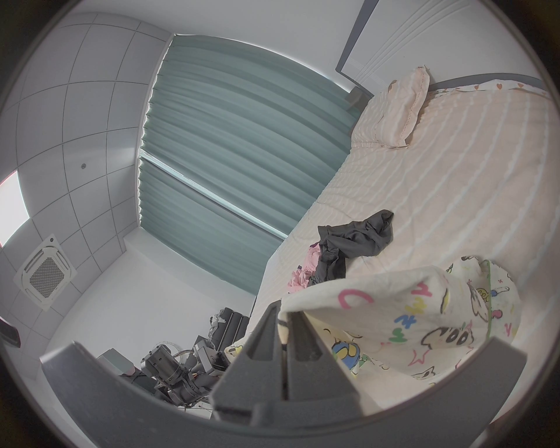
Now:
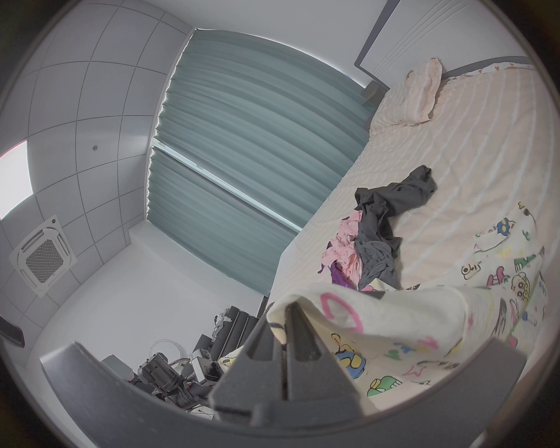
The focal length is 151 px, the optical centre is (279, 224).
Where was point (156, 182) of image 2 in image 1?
[146, 191]
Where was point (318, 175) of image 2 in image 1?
[301, 184]
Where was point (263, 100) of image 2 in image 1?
[244, 109]
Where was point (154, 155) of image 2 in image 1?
[142, 165]
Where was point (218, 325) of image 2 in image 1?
[213, 326]
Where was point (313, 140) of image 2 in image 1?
[295, 150]
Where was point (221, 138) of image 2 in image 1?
[205, 150]
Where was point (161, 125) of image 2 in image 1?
[146, 136]
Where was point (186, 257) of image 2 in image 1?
[180, 262]
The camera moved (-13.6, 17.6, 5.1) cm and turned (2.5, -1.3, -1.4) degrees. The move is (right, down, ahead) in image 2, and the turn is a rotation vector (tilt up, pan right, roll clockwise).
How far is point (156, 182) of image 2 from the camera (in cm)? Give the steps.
Match in image 1: (146, 191)
Lens distortion: too large to triangulate
Depth ≈ 201.3 cm
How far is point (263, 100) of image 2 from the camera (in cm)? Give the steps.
Match in image 1: (244, 109)
Lens distortion: too large to triangulate
Depth ≈ 130.9 cm
